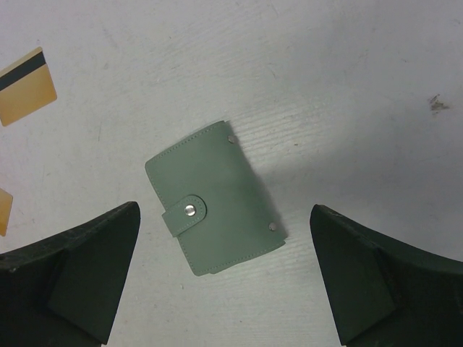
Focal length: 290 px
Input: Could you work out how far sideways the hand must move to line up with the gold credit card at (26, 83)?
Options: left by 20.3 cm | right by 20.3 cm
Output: left by 20.3 cm
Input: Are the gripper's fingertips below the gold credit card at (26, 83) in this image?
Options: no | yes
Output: yes
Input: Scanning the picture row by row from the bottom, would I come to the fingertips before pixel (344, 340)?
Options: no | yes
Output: no
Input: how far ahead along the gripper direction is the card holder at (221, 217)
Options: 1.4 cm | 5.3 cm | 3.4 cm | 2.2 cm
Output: 3.4 cm
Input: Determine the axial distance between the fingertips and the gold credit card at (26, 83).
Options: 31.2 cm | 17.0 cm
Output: 17.0 cm
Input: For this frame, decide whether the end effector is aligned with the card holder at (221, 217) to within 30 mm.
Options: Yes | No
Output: No
